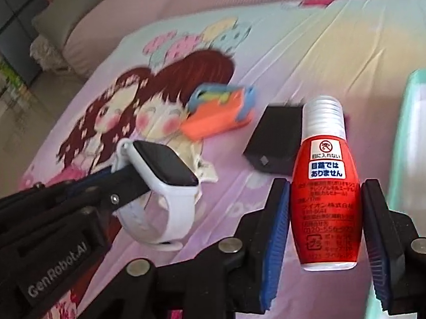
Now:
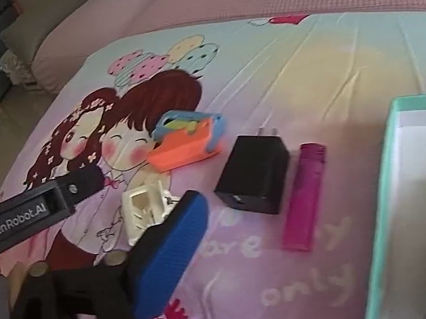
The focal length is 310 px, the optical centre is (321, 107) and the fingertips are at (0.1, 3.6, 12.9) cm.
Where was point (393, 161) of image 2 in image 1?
[410, 130]
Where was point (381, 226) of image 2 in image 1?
[395, 191]
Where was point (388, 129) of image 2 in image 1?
[405, 101]
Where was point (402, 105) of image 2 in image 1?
[419, 79]
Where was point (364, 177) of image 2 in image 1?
[383, 145]
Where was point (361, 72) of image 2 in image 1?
[385, 51]
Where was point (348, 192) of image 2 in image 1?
[368, 158]
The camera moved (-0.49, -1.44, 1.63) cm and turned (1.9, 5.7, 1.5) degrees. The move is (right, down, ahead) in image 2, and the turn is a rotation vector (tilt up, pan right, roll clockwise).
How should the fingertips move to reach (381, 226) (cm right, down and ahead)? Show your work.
Match in image 1: (395, 191)
Lens distortion: too large to triangulate
Depth ≈ 15.4 cm
Right of the camera ≈ 3.2 cm
Down from the camera ≈ 6.4 cm
Offset = (right, down, depth) - fingertips = (3.2, 6.4, 15.4) - (0.1, 3.6, 12.9) = (3.1, 2.8, 2.5) cm
Between the fingers? no
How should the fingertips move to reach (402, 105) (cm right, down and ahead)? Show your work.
Match in image 1: (419, 79)
Lens distortion: too large to triangulate
Depth ≈ 21.1 cm
Right of the camera = (x - centre x) × depth / focal length = (402 - 321) × 21.1 / 310 = 5.5 cm
Down from the camera = (y - centre y) × depth / focal length = (105 - 107) × 21.1 / 310 = -0.1 cm
Offset = (right, down, depth) - fingertips = (5.5, -0.1, 21.1) - (0.1, 3.6, 12.9) = (5.4, -3.7, 8.2) cm
Between the fingers? no
